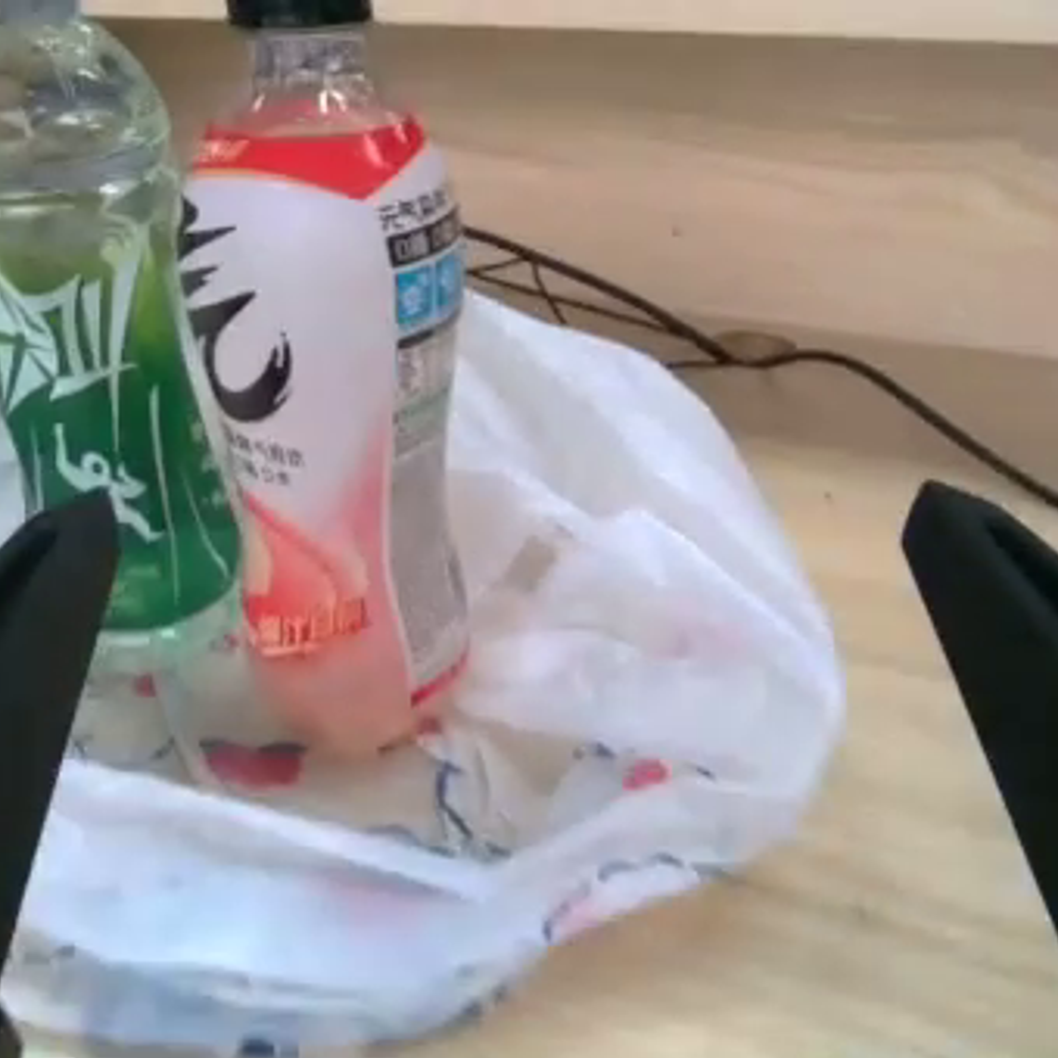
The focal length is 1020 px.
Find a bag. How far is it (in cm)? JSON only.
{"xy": [294, 903], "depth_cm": 22.4}
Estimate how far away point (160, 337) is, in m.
0.278
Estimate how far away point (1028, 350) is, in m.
0.492
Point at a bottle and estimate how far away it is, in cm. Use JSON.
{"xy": [318, 238], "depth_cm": 19.7}
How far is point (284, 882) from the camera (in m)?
0.225
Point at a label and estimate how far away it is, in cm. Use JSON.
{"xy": [70, 322], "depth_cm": 25.8}
